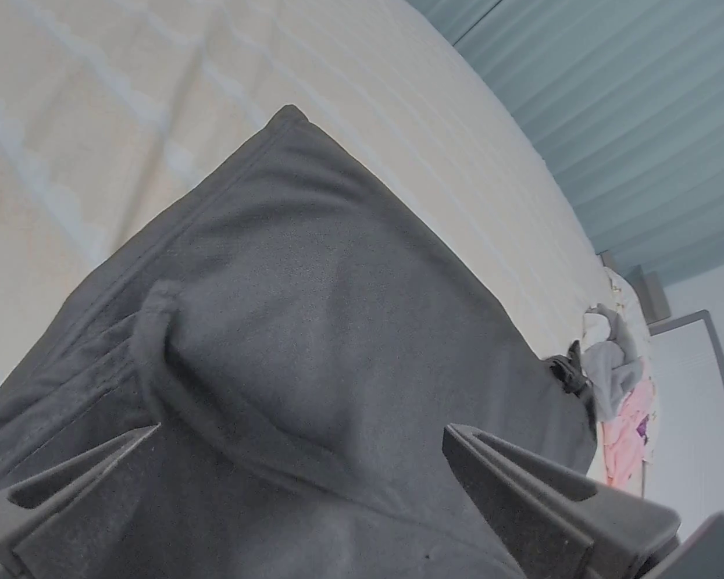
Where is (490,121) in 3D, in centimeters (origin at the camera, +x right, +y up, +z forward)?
(33.0, 40.6, 67.4)

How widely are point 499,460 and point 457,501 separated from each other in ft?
0.545

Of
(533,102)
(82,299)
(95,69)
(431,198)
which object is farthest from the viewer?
(533,102)

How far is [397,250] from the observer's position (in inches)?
9.12

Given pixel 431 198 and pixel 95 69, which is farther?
pixel 431 198

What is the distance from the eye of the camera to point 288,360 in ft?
0.483

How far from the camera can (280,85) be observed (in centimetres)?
22.2

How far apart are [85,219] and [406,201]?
24.5cm

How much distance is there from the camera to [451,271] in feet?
0.887

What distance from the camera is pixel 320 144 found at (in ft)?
0.706

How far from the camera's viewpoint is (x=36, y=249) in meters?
0.084

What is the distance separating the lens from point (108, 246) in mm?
107

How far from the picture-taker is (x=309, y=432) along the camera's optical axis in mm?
140

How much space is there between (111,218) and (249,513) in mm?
152

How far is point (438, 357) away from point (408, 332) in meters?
0.035

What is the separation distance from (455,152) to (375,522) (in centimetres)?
43.8

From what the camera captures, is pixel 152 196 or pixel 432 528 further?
pixel 432 528

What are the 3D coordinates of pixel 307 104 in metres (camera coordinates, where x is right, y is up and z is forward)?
(-0.043, 0.161, 0.233)

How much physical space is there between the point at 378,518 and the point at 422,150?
0.353 m

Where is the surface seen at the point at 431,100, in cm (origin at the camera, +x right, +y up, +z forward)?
(12.3, 30.3, 44.5)

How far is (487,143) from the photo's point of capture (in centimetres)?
55.3

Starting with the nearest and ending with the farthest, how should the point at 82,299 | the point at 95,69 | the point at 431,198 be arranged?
1. the point at 82,299
2. the point at 95,69
3. the point at 431,198
